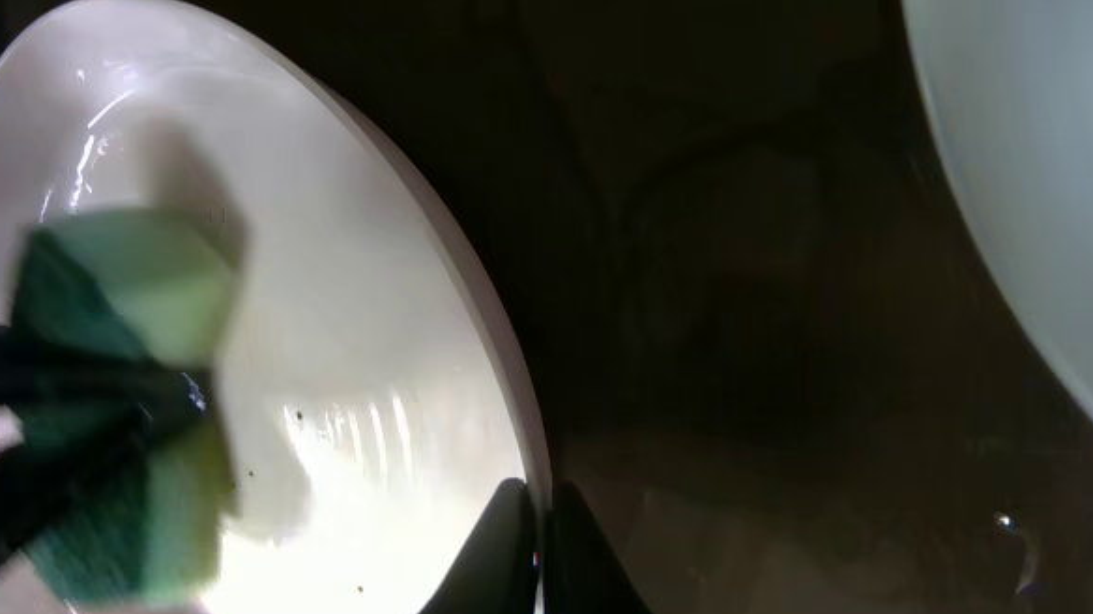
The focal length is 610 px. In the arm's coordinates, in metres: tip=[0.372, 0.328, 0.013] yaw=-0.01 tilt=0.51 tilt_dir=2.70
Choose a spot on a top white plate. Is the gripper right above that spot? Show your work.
Top white plate: pixel (145, 109)
Spot straight below the gripper: (579, 463)
Gap right in the image ≈ -0.111 m
Gap up in the image ≈ 0.064 m
Image right, in the arm's axes = (cos(yaw), sin(yaw)) = (cos(-0.01), sin(-0.01)) = (1.000, -0.010)
Image up, in the arm's axes = (-sin(yaw), cos(yaw)) = (0.010, 1.000)
Move = gap right * image right + gap up * image up = -0.111 * (1.000, -0.010) + 0.064 * (0.010, 1.000) = (-0.110, 0.065) m
New position = tip + move = (0.372, 0.328) + (-0.110, 0.065) = (0.262, 0.393) m
Length of the move = sqrt((-0.110)^2 + 0.065^2) = 0.128 m
Lined up (within 0.02 m)? 0.128 >= 0.02, so no
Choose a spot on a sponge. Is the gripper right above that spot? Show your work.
Sponge: pixel (124, 291)
Spot straight below the gripper: (579, 463)
Gap right in the image ≈ -0.093 m
Gap up in the image ≈ 0.026 m
Image right, in the arm's axes = (cos(yaw), sin(yaw)) = (cos(-0.01), sin(-0.01)) = (1.000, -0.010)
Image up, in the arm's axes = (-sin(yaw), cos(yaw)) = (0.010, 1.000)
Move = gap right * image right + gap up * image up = -0.093 * (1.000, -0.010) + 0.026 * (0.010, 1.000) = (-0.093, 0.027) m
New position = tip + move = (0.372, 0.328) + (-0.093, 0.027) = (0.279, 0.355) m
Length of the move = sqrt((-0.093)^2 + 0.027^2) = 0.097 m
Lined up (within 0.02 m)? 0.097 >= 0.02, so no
